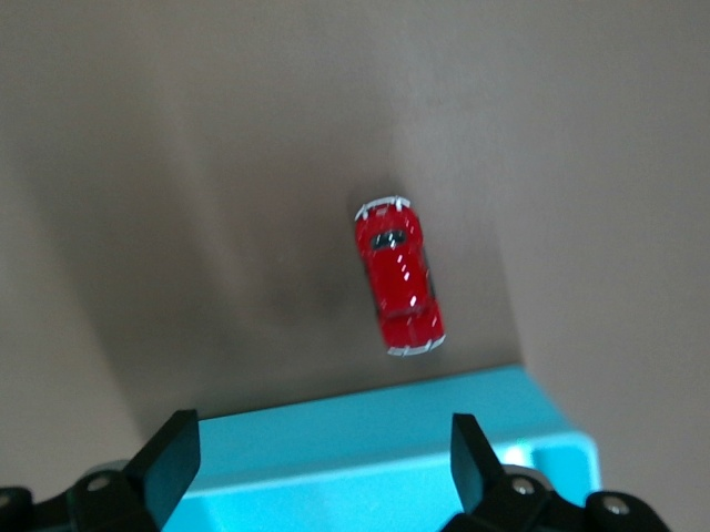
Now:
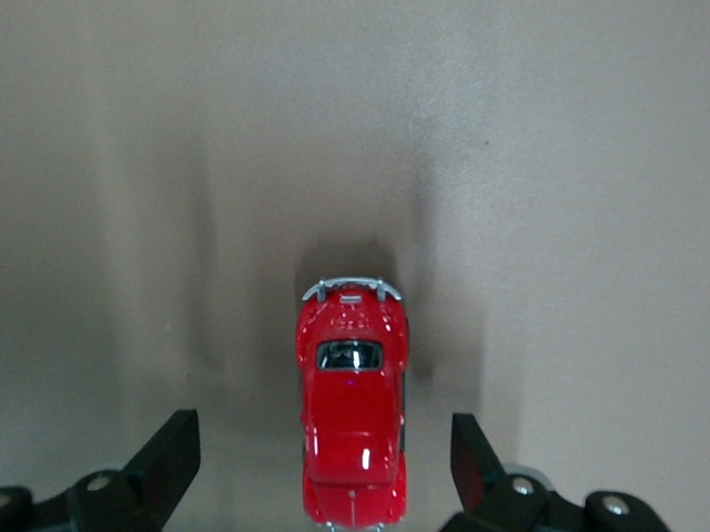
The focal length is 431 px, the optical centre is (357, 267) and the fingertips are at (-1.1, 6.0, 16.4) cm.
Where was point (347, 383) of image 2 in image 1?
[388, 253]
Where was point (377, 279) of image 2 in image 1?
[394, 196]
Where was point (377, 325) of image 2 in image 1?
[399, 220]
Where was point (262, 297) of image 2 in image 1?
[330, 227]
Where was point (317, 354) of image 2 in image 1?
[370, 244]
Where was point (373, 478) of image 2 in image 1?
[418, 309]
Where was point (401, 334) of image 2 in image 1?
[413, 222]
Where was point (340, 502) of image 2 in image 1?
[402, 330]
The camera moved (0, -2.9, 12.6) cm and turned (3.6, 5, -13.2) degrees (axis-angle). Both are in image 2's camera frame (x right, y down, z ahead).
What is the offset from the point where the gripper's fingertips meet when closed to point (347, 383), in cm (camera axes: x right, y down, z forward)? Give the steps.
In image 1: (388, 253)
Lens distortion: small
Corrected for the turn = (388, 253) rotated by (-3.6, -5, 13.2) degrees = (350, 283)
Parallax in y = 283 - 383 = -100 px
Pixels from centre = 283 - 267 = 16 px
Depth = (focal length * move down - pixels from centre * move ahead) / parallax = (431 * (-2.9) - 16 * 12.6) / (-100) = (-1249.9 - 201.6) / (-100) = -1451.5 / (-100) = 14.5 cm
Right of the camera = (x - centre x) * depth / focal length = (347 - 357) * 14.5 / 431 = -0.3 cm
Down from the camera = (y - centre y) * depth / focal length = (383 - 267) * 14.5 / 431 = 3.9 cm
From the fingertips = (right, down, depth) - fingertips = (-0.3, 3.9, 14.5) - (-1.1, 6.0, 16.4) = (0.8, -2.1, -1.9) cm
Would the fingertips close on that exact spot? no
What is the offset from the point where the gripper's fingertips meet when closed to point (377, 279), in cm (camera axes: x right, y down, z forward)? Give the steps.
In image 1: (394, 196)
Lens distortion: small
Corrected for the turn = (394, 196) rotated by (-3.6, -5, 13.2) degrees = (368, 230)
Parallax in y = 230 - 279 = -49 px
Pixels from centre = 230 - 267 = -37 px
Depth = (focal length * move down - pixels from centre * move ahead) / parallax = (431 * (-2.9) - (-37) * 12.6) / (-49) = (-1249.9 - (-466.2)) / (-49) = -783.7 / (-49) = 16.0 cm
Right of the camera = (x - centre x) * depth / focal length = (377 - 357) * 16.0 / 431 = 0.7 cm
Down from the camera = (y - centre y) * depth / focal length = (279 - 267) * 16.0 / 431 = 0.4 cm
From the fingertips = (right, down, depth) - fingertips = (0.7, 0.4, 16.0) - (-1.1, 6.0, 16.4) = (1.8, -5.6, -0.4) cm
Would the fingertips close on that exact spot? no
